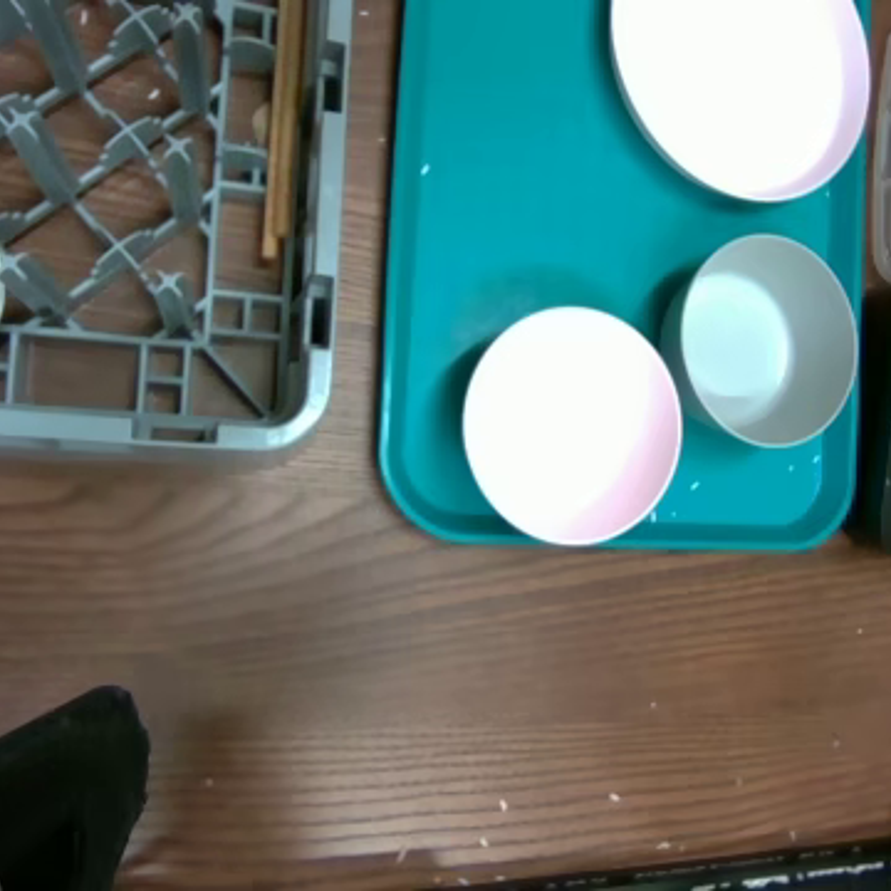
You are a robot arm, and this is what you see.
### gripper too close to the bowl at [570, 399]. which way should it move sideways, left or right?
Left

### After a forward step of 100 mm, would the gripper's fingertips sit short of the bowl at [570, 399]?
Yes

